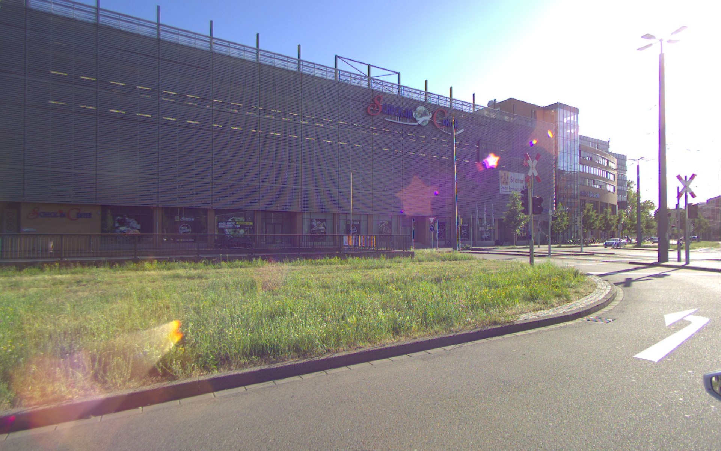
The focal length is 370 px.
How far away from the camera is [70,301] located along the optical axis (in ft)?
24.1

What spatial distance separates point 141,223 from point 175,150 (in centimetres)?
835

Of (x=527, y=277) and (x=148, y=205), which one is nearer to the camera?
(x=527, y=277)

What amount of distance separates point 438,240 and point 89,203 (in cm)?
4390

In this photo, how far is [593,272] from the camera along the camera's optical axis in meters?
13.5

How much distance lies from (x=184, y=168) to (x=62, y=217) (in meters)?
11.8

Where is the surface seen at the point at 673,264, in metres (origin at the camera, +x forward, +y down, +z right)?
(17.59, 1.67, 14.77)

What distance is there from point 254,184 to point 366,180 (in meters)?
16.0

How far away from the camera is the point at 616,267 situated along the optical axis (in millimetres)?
16546

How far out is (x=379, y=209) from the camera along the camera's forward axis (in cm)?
5355

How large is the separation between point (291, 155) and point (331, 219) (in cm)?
962

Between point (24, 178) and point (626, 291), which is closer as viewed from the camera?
point (626, 291)

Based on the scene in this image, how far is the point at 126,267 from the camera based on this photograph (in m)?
14.6

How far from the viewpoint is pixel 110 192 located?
37268mm

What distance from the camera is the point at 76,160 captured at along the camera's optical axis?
35.9 m

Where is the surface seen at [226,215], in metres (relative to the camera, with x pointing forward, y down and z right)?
(43.38, -1.46, -16.07)

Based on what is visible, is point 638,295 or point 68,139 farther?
point 68,139

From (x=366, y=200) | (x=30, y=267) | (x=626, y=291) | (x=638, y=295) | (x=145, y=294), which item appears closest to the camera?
(x=145, y=294)

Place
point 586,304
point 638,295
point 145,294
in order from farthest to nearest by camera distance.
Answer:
point 638,295
point 145,294
point 586,304

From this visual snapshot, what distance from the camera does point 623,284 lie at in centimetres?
1114

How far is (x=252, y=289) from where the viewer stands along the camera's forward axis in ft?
30.5

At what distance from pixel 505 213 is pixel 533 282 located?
4999cm

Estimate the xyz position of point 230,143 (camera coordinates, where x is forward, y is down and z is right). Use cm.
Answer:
(4320, -957, -1549)
